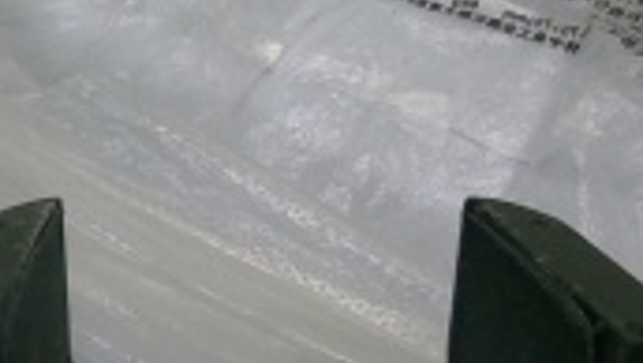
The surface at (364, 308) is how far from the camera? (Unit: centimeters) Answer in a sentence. The surface at (364, 308) lies at roughly 16.7 cm from the camera.
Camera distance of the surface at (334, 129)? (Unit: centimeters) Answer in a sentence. Relative to the camera, the surface at (334, 129) sits at a depth of 19.4 cm.
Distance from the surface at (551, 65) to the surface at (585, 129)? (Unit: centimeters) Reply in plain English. Straight-line distance, the surface at (585, 129) to the surface at (551, 65): 2.0 cm.
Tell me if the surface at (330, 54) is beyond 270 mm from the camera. No.
